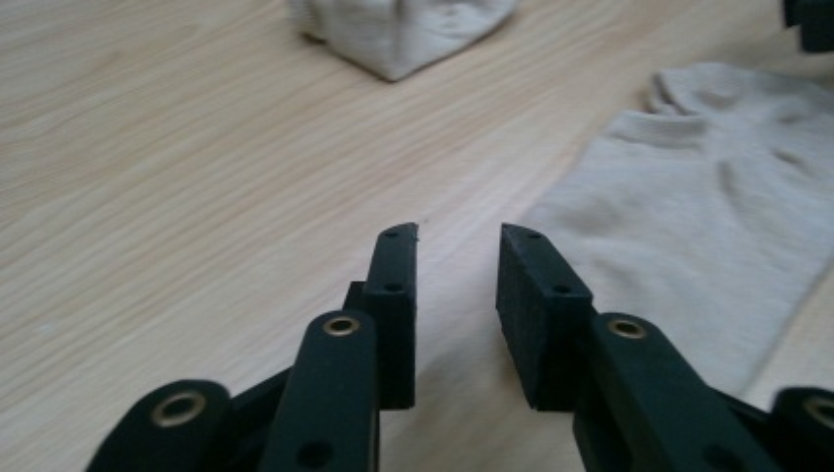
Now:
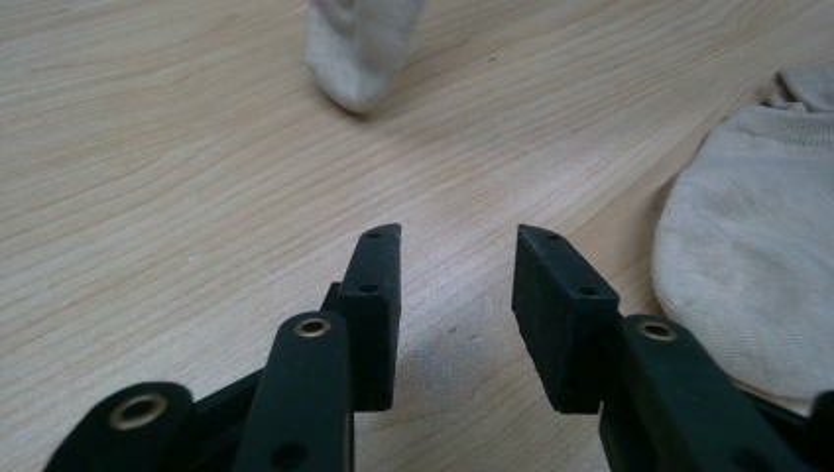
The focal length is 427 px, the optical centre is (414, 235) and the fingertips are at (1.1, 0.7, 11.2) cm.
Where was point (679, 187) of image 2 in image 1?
[535, 211]
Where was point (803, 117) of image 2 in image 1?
[673, 120]
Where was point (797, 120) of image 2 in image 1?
[667, 124]
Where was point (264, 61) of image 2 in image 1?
[144, 101]
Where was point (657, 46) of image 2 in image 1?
[548, 50]
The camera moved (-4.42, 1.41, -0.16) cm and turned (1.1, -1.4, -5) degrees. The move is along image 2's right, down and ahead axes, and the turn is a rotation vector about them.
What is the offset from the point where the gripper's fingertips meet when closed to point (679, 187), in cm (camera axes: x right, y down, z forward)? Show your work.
Match in image 1: (535, 211)
Lens distortion: small
Corrected for the turn = (535, 211) rotated by (-1.1, 1.4, 5) degrees = (548, 230)
Shift in x = 548 - 679 = -131 px
Pixels from centre = 548 - 414 = 134 px
Depth = (focal length × move right - pixels from centre × move ahead) / shift = (427 × (-4.42) - 134 × (-0.16)) / (-131) = (-1887.34 - (-21.44)) / (-131) = -1865.9 / (-131) = 14.2 cm
Right of the camera = (x - centre x) × depth / focal length = (679 - 414) × 14.2 / 427 = 8.8 cm
Down from the camera = (y - centre y) × depth / focal length = (187 - 235) × 14.2 / 427 = -1.6 cm
Offset = (right, down, depth) - fingertips = (8.8, -1.6, 14.2) - (1.1, 0.7, 11.2) = (7.7, -2.3, 3.0) cm
If I closed now, would that point be between the fingertips? no
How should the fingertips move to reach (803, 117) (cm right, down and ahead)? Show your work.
Match in image 1: (673, 120)
Lens distortion: small
Corrected for the turn = (673, 120) rotated by (-1.1, 1.4, 5) degrees = (695, 151)
Shift in x = 695 - 803 = -108 px
Pixels from centre = 695 - 414 = 281 px
Depth = (focal length × move right - pixels from centre × move ahead) / shift = (427 × (-4.42) - 281 × (-0.16)) / (-108) = (-1887.34 - (-44.96)) / (-108) = -1842.38 / (-108) = 17.1 cm
Right of the camera ≈ 15.7 cm
Down from the camera ≈ -4.8 cm
Offset = (right, down, depth) - fingertips = (15.7, -4.8, 17.1) - (1.1, 0.7, 11.2) = (14.6, -5.5, 5.9) cm
If I closed now, would that point be between the fingertips? no
